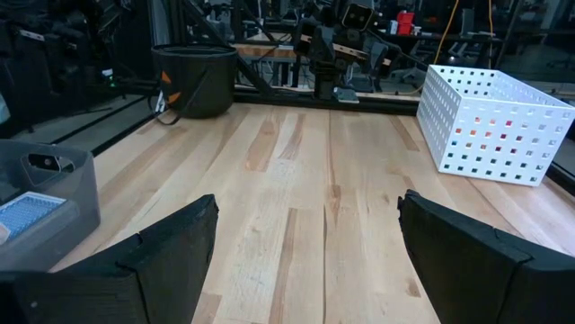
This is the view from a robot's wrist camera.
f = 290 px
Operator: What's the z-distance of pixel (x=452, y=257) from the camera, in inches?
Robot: 3.0in
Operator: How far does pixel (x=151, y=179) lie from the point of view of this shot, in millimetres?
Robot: 411mm
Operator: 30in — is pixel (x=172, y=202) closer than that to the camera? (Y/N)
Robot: Y
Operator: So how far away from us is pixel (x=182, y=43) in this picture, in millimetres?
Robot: 684mm
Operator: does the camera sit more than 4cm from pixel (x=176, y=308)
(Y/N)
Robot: Y
